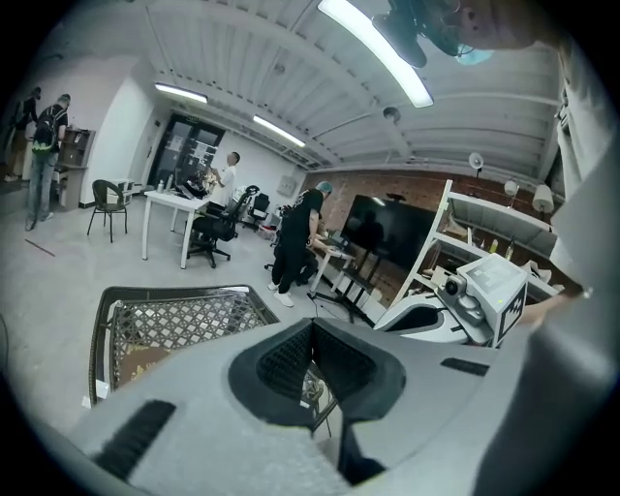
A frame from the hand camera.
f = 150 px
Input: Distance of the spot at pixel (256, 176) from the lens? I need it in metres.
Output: Approximately 4.329 metres.
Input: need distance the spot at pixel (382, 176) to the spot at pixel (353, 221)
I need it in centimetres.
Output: Close to 127.3 centimetres.
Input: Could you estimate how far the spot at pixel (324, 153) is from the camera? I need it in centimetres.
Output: I'd say 336.9 centimetres.
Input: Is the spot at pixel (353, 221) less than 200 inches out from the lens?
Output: Yes.
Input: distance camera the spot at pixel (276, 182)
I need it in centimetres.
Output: It's 469.5 centimetres away.
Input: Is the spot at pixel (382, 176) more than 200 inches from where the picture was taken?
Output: No.
